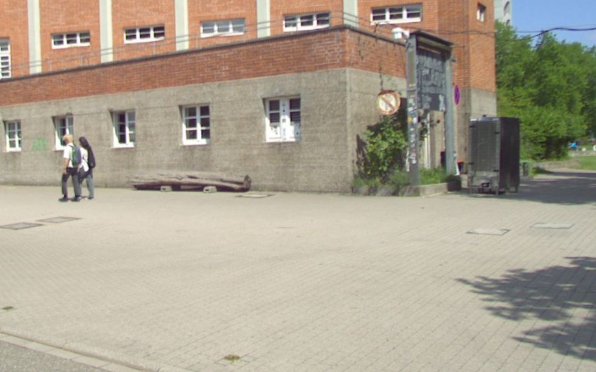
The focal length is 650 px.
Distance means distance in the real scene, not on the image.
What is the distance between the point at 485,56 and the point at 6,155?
61.3 feet

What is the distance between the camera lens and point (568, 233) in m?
10.3

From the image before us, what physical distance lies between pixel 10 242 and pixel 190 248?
3264 mm

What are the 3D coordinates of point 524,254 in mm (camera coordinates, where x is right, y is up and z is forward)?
(2623, -780, 8545)

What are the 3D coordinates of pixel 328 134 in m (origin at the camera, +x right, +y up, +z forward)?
(0.73, 1.29, 16.98)

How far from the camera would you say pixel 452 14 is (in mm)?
24756

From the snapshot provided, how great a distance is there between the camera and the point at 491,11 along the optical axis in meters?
27.3

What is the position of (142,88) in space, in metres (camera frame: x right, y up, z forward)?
(-4.87, 2.98, 19.88)

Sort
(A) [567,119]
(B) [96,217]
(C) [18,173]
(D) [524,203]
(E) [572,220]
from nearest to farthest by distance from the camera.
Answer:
(E) [572,220]
(B) [96,217]
(D) [524,203]
(C) [18,173]
(A) [567,119]

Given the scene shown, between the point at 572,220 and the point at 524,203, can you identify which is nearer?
the point at 572,220

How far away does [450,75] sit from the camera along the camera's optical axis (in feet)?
61.6

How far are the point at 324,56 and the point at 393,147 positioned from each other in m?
2.82

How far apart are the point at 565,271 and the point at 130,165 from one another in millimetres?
15105

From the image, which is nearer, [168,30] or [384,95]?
[384,95]

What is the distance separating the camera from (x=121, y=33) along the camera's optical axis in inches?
1011

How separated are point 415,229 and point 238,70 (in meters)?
8.83

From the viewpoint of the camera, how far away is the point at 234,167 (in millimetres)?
18345

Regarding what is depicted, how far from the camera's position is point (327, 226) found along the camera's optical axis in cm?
1163

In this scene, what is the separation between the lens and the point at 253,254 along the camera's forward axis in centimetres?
883

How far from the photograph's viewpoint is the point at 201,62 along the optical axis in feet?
61.4

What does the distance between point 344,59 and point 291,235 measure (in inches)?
289

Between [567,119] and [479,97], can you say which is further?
[567,119]

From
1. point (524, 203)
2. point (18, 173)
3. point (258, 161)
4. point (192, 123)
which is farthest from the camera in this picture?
point (18, 173)
